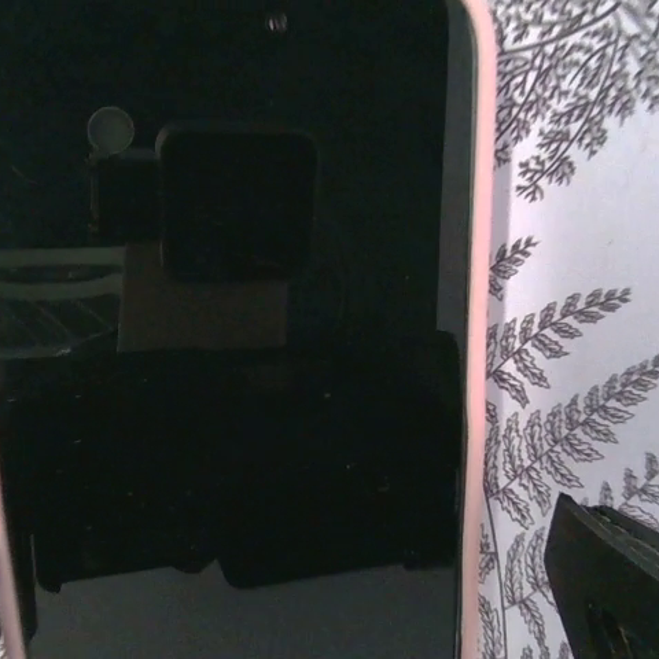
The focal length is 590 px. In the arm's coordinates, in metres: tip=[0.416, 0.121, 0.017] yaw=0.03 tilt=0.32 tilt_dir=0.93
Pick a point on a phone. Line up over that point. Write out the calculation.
Phone: pixel (225, 172)
Spot straight below the gripper: (286, 533)
Gap right in the image ≈ -0.007 m
Gap up in the image ≈ 0.058 m
Image right, in the arm's axes = (cos(yaw), sin(yaw)) = (cos(0.03), sin(0.03)) = (1.000, 0.030)
Image up, in the arm's axes = (-sin(yaw), cos(yaw)) = (-0.030, 1.000)
Move = gap right × image right + gap up × image up = -0.007 × (1.000, 0.030) + 0.058 × (-0.030, 1.000) = (-0.009, 0.058) m
Target = tip + move = (0.416, 0.121) + (-0.009, 0.058) = (0.407, 0.179) m
Distance to move = √((-0.009)² + 0.058²) = 0.059 m
Lined up to begin with (within 0.02 m)? 0.059 ≥ 0.02, so no
